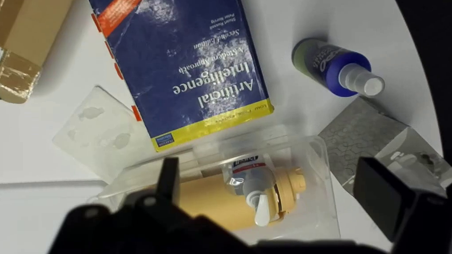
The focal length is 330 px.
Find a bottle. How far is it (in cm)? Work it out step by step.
Pixel: (333, 65)
Opposite edges: (331, 91), (345, 49)
Apparent size = sqrt((345 - 331)^2 + (91 - 49)^2) = 44 px
True size ≈ 4.8 cm
Depth = focal length * true size / apparent size = 330 * 4.8 / 44 = 36.0 cm
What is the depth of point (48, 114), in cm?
50.4
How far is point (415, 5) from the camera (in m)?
1.239
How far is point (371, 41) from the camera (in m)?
0.488
